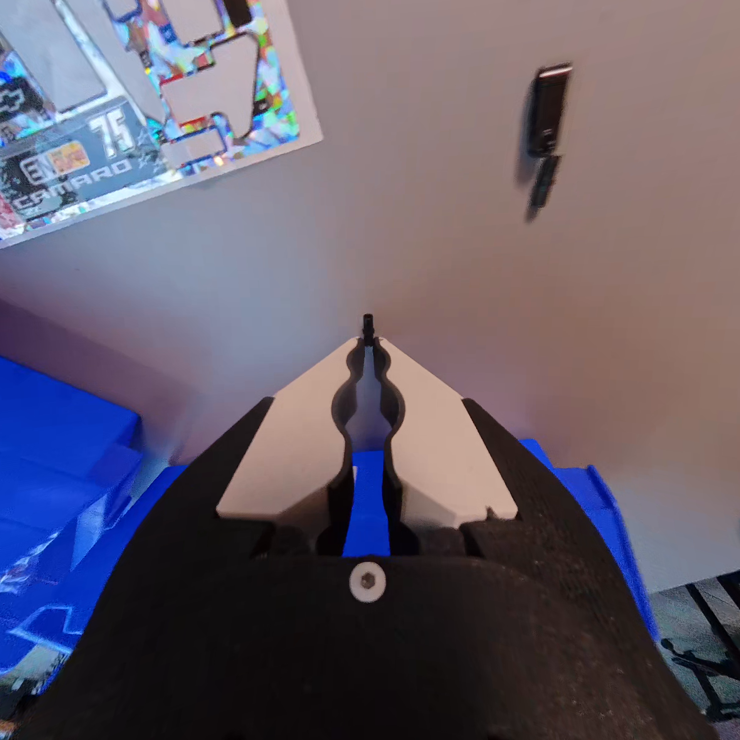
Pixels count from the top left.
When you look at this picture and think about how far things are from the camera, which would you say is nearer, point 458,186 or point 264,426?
Point 264,426
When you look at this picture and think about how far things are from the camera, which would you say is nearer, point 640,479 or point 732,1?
Point 732,1
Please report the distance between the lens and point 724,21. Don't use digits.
Eighty-nine millimetres
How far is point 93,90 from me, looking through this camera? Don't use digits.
One hundred five millimetres
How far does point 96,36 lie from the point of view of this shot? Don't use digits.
Ninety-seven millimetres
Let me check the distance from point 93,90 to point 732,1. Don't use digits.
One hundred ninety-six millimetres
